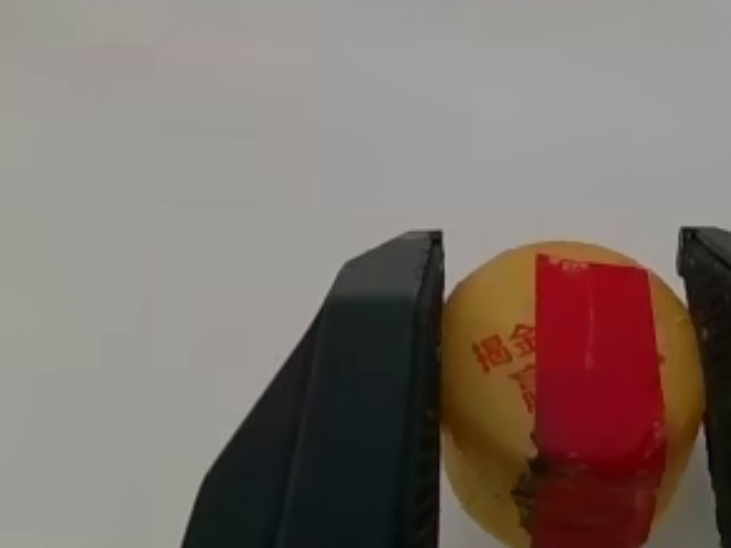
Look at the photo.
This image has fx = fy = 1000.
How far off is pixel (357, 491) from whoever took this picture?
Roughly 6.6 centimetres from the viewpoint.
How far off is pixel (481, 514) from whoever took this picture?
Roughly 9.2 centimetres from the viewpoint.
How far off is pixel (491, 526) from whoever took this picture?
Roughly 9.2 centimetres from the viewpoint.
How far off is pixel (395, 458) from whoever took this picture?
Roughly 6.7 centimetres from the viewpoint.
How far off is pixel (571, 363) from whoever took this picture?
Roughly 8.2 centimetres from the viewpoint.
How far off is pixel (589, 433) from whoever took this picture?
Roughly 7.8 centimetres from the viewpoint.
